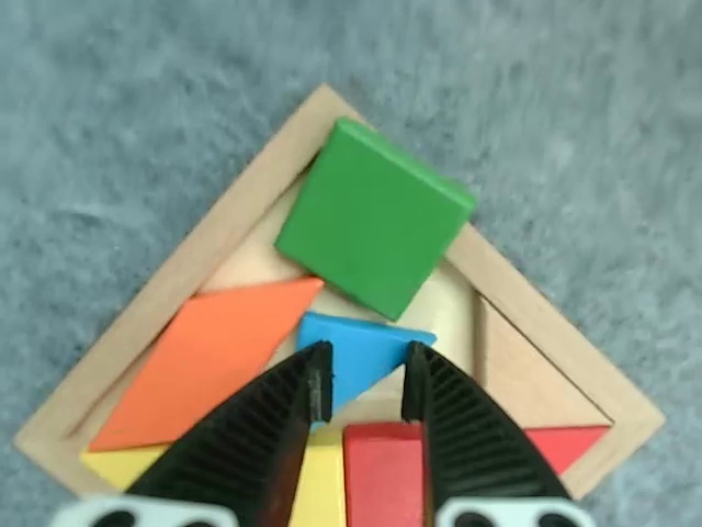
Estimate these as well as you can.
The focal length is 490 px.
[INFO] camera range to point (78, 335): 13 centimetres
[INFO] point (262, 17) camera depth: 12 centimetres
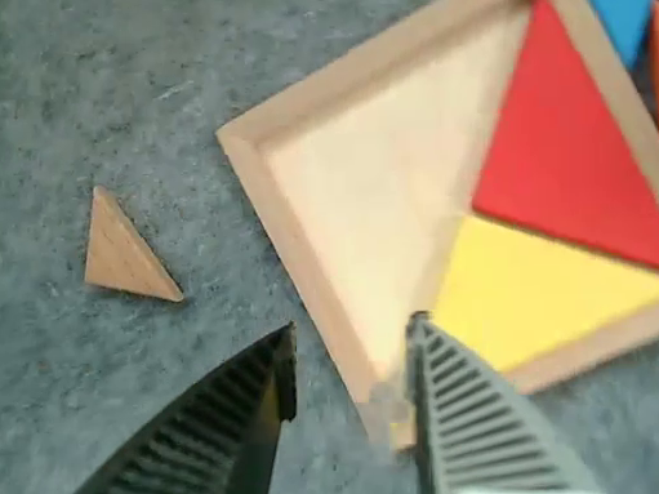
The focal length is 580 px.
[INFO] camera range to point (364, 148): 19 centimetres
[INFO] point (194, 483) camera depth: 8 centimetres
